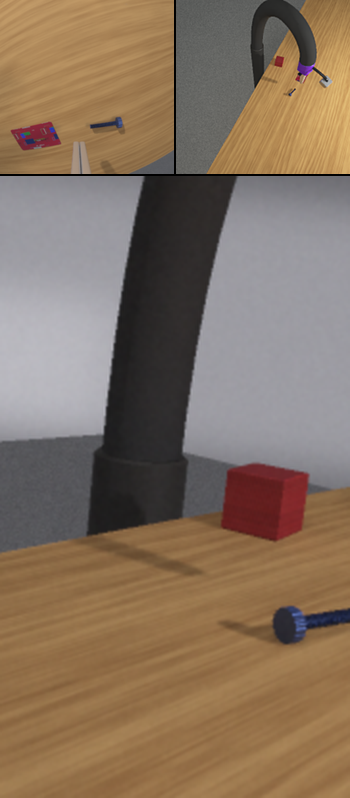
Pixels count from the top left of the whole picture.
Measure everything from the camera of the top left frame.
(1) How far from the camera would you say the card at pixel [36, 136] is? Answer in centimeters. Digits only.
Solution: 20.8
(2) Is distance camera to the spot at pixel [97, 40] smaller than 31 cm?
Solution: yes
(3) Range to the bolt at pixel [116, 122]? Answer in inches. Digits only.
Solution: 8.1
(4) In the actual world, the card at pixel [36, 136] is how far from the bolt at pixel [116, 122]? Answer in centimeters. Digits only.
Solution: 14.5
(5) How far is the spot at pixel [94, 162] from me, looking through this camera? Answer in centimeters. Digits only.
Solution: 24.6
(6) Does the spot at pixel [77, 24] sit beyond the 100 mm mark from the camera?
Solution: yes
